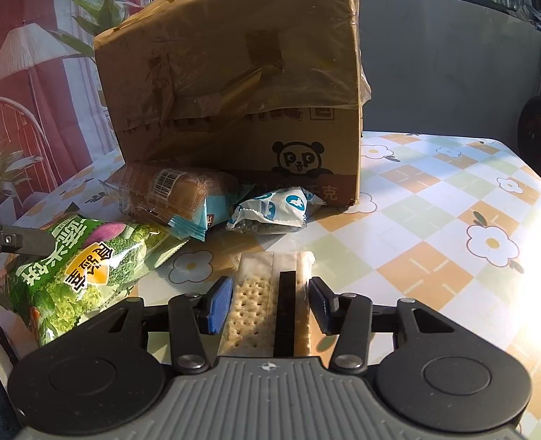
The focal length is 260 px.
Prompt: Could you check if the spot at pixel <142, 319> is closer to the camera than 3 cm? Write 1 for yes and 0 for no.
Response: 0

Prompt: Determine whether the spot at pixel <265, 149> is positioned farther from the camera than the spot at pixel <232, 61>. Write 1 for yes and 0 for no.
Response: 1

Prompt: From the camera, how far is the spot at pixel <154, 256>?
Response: 18.8 cm

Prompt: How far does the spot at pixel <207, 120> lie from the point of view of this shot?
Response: 23.6 cm

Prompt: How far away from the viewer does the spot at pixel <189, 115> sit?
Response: 23.8 cm

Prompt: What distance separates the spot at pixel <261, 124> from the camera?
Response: 22.5 cm

